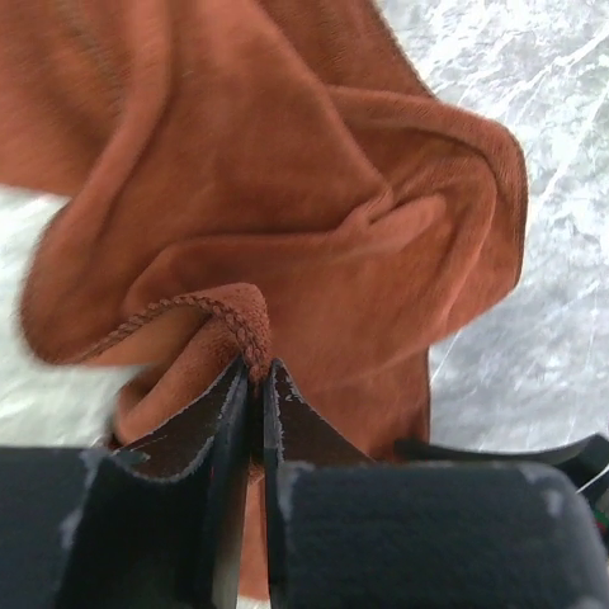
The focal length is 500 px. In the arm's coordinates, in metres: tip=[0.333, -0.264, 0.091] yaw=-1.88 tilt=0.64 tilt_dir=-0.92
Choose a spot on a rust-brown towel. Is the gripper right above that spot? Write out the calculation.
Rust-brown towel: at (261, 168)
Where the gripper would land: (211, 307)
Offset right in the picture ≈ 0.029 m
Offset up in the picture ≈ 0.050 m
Picture right, in the arm's axes = (cos(yaw), sin(yaw)) = (cos(-1.88), sin(-1.88)) = (-0.304, -0.953)
Picture up, in the arm's axes = (-sin(yaw), cos(yaw)) = (0.953, -0.304)
Move = offset right × picture right + offset up × picture up = 0.029 × (-0.304, -0.953) + 0.050 × (0.953, -0.304) = (0.039, -0.043) m
Goal = tip + move = (0.333, -0.264) + (0.039, -0.043) = (0.372, -0.307) m
Length of the move = √(0.039² + (-0.043)²) = 0.058 m
Lined up (within 0.02 m)? 0.058 ≥ 0.02, so no
